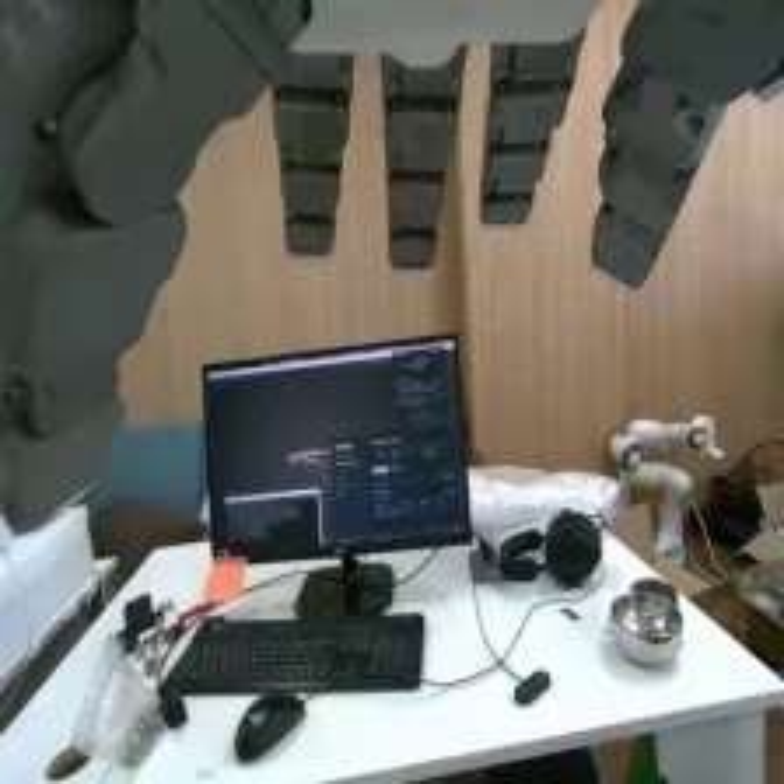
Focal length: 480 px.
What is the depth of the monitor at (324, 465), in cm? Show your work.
Actual size: about 53.3 cm
Opposite edges: (207, 474), (462, 456)
Size in the image = sqrt((462 - 207)^2 + (474 - 456)^2) = 256 px
Depth = focal length * actual size / size in the image = 480 * 53.3 / 256 = 99.9 cm
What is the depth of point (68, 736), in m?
0.748
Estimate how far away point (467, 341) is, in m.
2.642
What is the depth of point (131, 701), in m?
0.685
